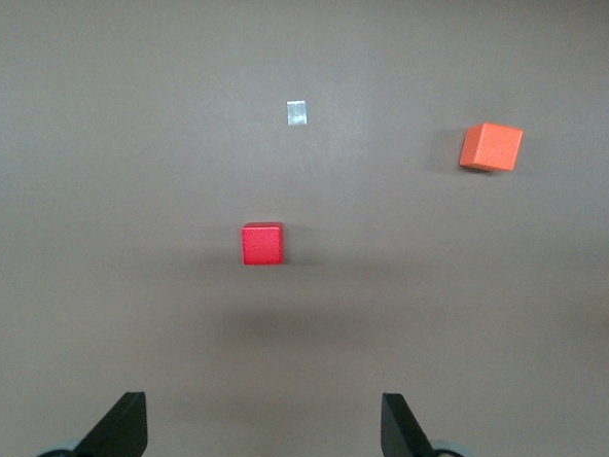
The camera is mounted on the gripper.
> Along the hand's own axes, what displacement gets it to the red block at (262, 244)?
left 2 cm, up 4 cm, forward 34 cm
